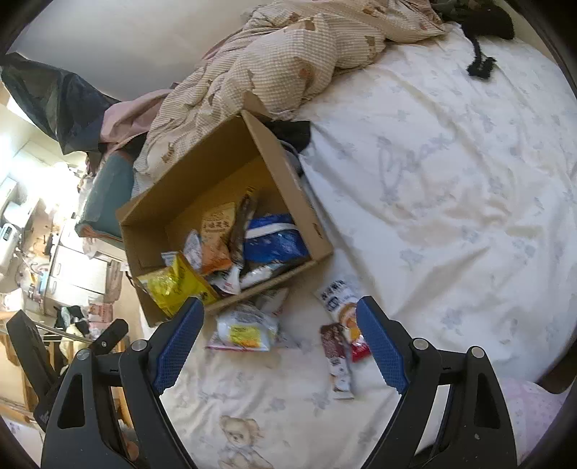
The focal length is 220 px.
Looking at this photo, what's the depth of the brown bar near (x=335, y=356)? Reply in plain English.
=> The depth is 20.3 centimetres.
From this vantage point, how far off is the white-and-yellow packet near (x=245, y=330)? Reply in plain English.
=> About 23.1 centimetres.
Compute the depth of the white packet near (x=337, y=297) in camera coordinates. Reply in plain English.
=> The camera is 23.0 centimetres from the white packet near (x=337, y=297).
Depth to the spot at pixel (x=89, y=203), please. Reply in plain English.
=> Maybe 51.8 centimetres.
